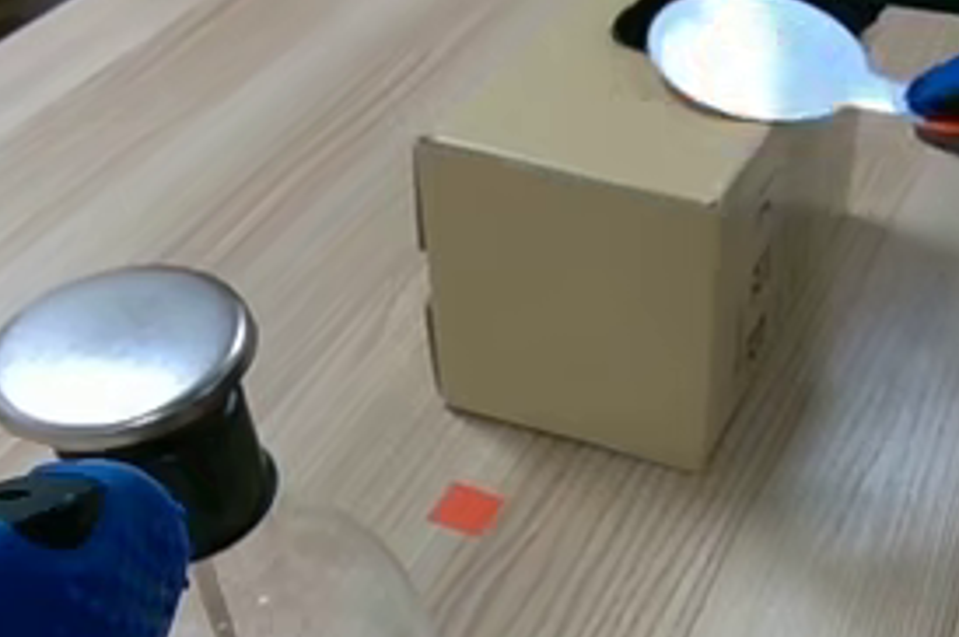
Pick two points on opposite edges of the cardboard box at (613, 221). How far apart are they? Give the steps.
Physical size ≈ 12.6 cm
Edges: (485, 93), (757, 365)
Apparent size = √((757 − 485)² + (365 − 93)²) = 385 px
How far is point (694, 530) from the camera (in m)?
0.432
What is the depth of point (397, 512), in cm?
43.9
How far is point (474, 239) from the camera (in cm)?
42.5
